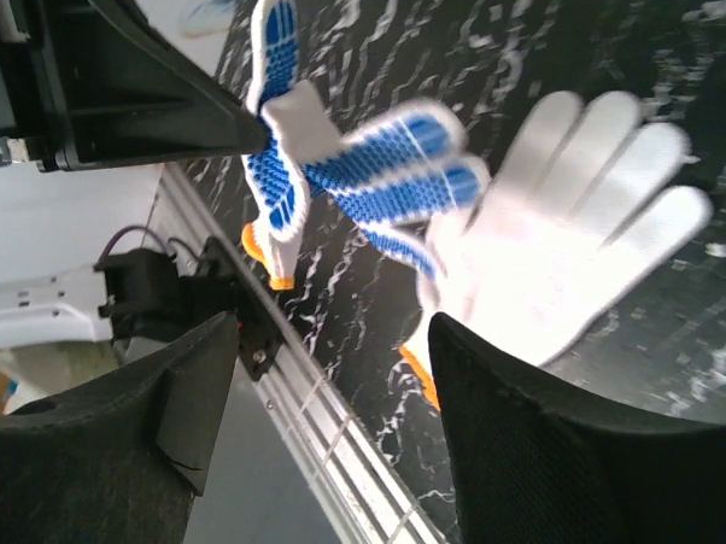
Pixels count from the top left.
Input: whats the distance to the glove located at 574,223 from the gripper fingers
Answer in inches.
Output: ~7.6 inches
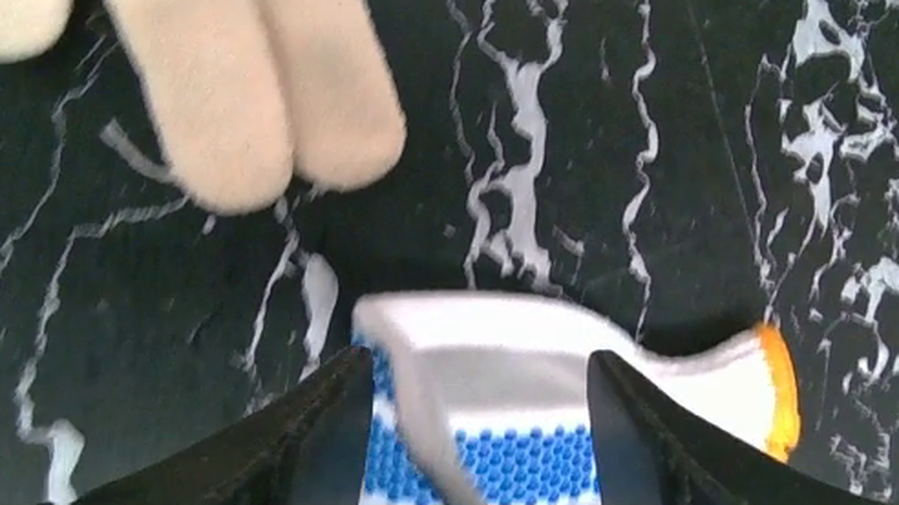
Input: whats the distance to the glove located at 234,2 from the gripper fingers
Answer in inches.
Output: ~3.9 inches
